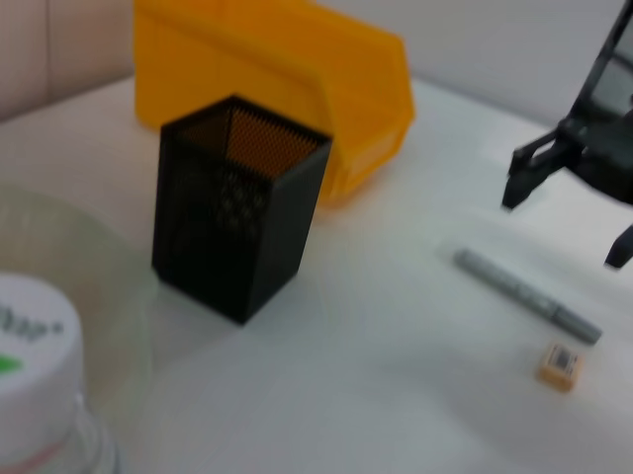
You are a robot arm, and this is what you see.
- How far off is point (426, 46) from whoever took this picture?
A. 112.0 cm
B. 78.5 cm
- B.
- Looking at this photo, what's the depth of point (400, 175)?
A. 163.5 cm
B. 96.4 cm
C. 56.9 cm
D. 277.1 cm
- C.
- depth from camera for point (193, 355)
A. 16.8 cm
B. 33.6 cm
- B.
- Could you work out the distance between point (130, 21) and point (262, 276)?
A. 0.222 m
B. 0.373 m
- B.
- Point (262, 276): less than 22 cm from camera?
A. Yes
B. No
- B.
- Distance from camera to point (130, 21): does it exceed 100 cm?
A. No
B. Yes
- A.
